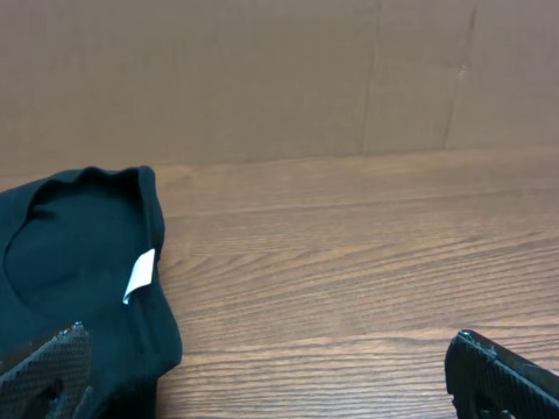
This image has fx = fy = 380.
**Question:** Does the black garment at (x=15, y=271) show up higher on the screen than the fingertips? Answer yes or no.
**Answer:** Yes.

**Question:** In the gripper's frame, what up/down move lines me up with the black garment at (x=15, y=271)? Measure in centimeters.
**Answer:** 6.9 centimeters down.

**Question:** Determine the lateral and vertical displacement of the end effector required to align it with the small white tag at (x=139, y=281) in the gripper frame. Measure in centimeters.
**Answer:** 8.5 centimeters left; 7.7 centimeters down.

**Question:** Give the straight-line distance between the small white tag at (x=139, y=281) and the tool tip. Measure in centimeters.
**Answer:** About 17.2 centimeters.

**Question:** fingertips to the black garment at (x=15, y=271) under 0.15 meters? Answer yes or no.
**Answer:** No.

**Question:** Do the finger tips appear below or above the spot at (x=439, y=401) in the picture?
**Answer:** Above.

